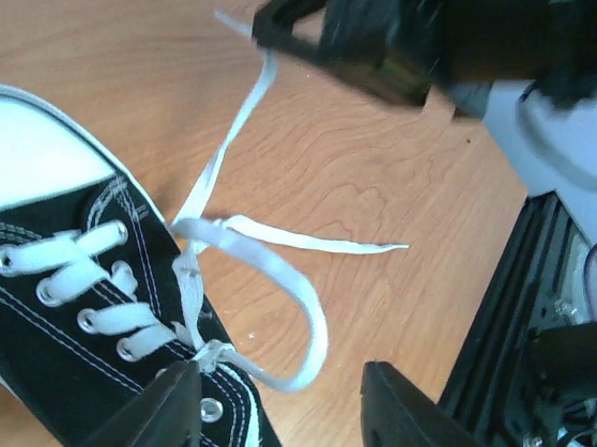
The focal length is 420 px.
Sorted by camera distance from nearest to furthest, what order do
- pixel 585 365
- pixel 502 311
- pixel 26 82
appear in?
pixel 26 82 → pixel 585 365 → pixel 502 311

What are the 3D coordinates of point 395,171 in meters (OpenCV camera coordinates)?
(0.086, -0.046, 0.378)

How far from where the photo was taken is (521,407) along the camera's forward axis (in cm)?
33.7

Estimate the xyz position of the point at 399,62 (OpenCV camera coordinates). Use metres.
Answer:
(0.031, -0.049, 0.130)

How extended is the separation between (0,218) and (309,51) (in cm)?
13.1

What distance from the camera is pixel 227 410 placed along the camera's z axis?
0.477ft

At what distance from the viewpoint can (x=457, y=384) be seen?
320 millimetres

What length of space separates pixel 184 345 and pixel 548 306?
0.43m

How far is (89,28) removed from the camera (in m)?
0.24

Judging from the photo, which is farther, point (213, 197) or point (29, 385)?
point (213, 197)

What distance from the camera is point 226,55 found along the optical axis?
30.1 centimetres

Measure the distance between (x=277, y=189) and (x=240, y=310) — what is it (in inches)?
3.53

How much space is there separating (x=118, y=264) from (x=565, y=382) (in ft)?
1.23

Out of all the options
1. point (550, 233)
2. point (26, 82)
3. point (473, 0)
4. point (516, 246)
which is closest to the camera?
point (473, 0)

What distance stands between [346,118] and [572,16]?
251 millimetres

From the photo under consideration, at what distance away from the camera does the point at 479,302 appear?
383 mm

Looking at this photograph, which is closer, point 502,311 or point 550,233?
point 502,311

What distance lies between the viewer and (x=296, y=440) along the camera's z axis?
217 millimetres

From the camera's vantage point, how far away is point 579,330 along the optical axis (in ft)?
1.19

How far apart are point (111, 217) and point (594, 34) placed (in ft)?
0.55

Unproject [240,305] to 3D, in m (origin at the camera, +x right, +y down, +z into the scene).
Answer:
(-0.032, 0.045, 0.227)

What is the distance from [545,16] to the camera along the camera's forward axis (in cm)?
11.9

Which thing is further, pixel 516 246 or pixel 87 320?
pixel 516 246
